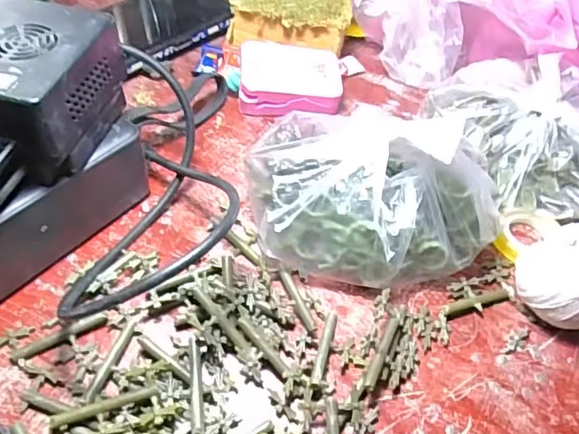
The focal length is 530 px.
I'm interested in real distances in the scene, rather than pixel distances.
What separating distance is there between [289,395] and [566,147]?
0.225m

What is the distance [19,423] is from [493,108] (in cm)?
31.8

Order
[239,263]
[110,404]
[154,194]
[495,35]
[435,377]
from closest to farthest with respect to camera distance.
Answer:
[110,404]
[435,377]
[239,263]
[154,194]
[495,35]

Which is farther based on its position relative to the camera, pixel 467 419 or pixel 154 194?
pixel 154 194

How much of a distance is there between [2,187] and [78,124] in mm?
44

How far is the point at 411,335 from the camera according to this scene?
0.268 metres

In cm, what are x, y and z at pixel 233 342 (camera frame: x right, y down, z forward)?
(-2.7, 6.0, 25.3)

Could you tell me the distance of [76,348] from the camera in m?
0.255

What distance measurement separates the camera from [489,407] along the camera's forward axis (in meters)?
0.249

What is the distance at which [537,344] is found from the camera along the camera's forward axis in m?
0.272

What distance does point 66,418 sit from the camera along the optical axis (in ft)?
0.741

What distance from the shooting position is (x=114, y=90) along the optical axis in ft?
0.917

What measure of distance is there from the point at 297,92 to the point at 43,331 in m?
0.216

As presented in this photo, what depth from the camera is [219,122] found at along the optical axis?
374 mm

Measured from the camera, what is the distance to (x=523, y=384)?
0.257 m

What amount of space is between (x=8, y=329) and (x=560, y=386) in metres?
0.272

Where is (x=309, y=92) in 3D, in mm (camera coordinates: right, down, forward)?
(14, -87, 366)

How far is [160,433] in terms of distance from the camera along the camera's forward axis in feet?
0.745

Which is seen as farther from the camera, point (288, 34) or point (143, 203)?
point (288, 34)

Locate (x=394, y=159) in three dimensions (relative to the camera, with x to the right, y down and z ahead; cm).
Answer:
(5.7, -3.1, 28.3)

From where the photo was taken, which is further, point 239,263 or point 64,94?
point 239,263

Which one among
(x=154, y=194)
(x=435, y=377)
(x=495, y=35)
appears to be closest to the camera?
(x=435, y=377)

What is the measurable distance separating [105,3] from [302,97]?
0.746ft
